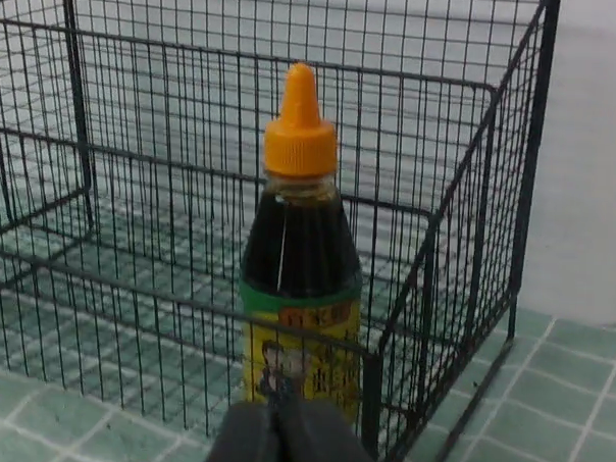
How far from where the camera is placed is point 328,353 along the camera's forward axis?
16.32 inches

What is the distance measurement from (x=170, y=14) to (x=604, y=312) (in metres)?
0.376

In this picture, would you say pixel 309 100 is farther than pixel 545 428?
No

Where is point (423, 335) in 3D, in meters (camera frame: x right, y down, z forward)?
(0.055, 0.049, 0.443)

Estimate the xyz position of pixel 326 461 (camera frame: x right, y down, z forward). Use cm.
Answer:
(0.2, 2.4, 9.6)

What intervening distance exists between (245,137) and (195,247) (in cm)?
10.3

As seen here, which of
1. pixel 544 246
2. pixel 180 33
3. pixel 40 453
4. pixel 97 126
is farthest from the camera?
pixel 97 126

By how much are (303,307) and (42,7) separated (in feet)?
1.503

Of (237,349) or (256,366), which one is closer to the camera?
(256,366)

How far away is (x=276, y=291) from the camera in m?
0.405

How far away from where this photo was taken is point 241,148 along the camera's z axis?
0.711 metres

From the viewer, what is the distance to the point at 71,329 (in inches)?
24.82

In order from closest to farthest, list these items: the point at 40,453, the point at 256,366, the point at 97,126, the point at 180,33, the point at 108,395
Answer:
the point at 256,366
the point at 40,453
the point at 108,395
the point at 180,33
the point at 97,126

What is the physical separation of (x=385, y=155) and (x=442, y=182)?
0.148 feet

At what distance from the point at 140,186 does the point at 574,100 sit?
1.184ft

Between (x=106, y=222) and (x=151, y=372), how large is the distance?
0.764 feet

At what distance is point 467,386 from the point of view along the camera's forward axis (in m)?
0.569

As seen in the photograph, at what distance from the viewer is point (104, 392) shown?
56.3 centimetres

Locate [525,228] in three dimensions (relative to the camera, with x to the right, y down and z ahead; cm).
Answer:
(13.3, -0.1, 57.6)

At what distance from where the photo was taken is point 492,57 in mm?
594

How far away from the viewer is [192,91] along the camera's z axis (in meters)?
0.711

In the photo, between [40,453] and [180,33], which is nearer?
[40,453]

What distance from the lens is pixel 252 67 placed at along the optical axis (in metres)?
0.676
